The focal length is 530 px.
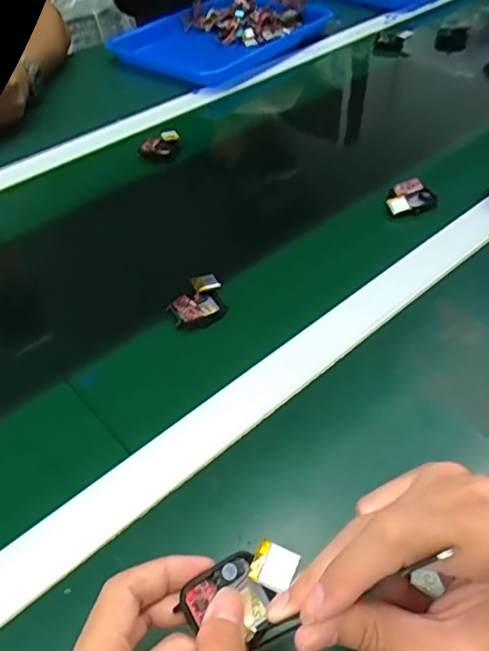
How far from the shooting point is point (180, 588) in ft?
0.809

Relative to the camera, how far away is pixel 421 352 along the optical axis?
0.436 metres

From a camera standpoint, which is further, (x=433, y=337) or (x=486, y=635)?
(x=433, y=337)

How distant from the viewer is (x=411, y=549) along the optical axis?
0.195m

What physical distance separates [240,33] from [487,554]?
91.4 centimetres

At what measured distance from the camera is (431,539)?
195 millimetres

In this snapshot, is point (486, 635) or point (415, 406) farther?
point (415, 406)

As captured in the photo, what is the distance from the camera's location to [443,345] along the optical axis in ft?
1.448

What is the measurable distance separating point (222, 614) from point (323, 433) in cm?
16.9

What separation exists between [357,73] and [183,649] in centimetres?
187.7

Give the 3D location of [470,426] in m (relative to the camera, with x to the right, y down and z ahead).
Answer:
(0.163, 0.073, 0.385)

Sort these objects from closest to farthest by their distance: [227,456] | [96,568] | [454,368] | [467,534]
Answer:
1. [467,534]
2. [96,568]
3. [227,456]
4. [454,368]

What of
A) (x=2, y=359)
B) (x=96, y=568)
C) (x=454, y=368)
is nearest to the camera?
(x=96, y=568)

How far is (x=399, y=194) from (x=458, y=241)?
0.092m

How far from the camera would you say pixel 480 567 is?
0.650 ft

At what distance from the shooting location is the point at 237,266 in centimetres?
189.8

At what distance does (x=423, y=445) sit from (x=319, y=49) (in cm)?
76.4

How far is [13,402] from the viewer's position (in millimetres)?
1098

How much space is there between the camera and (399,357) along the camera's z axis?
16.84 inches

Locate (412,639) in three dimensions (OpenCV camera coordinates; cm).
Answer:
(6.8, 12.7, 21.1)

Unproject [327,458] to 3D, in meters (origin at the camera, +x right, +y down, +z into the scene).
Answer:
(0.058, 0.094, 0.373)

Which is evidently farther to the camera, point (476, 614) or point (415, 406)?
point (415, 406)

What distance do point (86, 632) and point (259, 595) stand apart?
8.8cm
